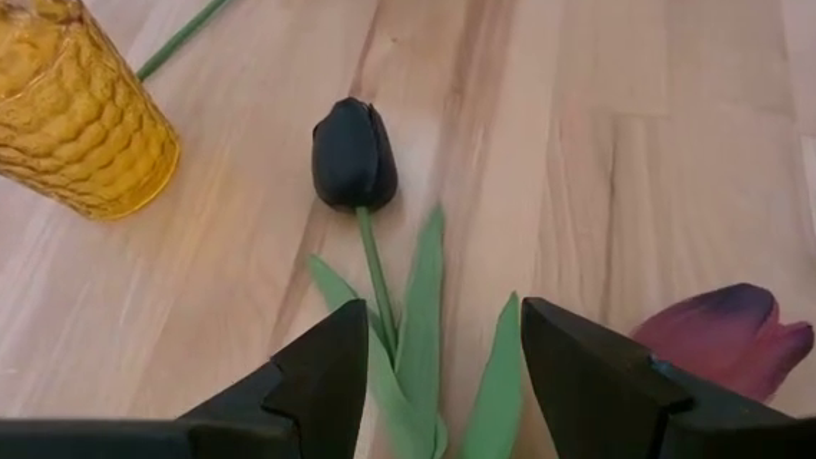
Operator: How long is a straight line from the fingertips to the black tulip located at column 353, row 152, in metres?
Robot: 0.089m
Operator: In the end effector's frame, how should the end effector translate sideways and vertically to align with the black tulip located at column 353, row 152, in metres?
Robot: left by 0.027m / up by 0.028m
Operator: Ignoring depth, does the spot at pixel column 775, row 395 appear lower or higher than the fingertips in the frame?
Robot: lower
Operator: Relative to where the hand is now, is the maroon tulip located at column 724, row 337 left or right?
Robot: right
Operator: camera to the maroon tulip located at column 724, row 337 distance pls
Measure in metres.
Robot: 0.124m
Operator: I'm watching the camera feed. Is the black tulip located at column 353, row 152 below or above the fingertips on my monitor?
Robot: above
